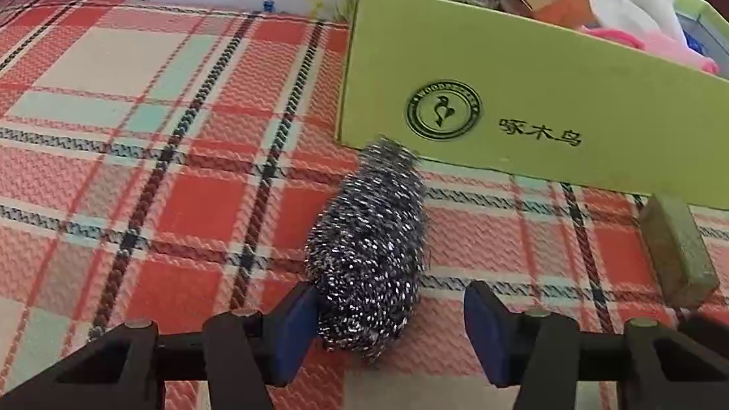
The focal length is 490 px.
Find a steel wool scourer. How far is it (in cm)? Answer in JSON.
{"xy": [368, 255], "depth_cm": 14.4}
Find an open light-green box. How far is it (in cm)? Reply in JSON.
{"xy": [564, 125], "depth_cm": 22.7}
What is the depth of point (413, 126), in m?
0.23
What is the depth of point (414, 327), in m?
0.18
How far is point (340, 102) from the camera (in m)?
0.23
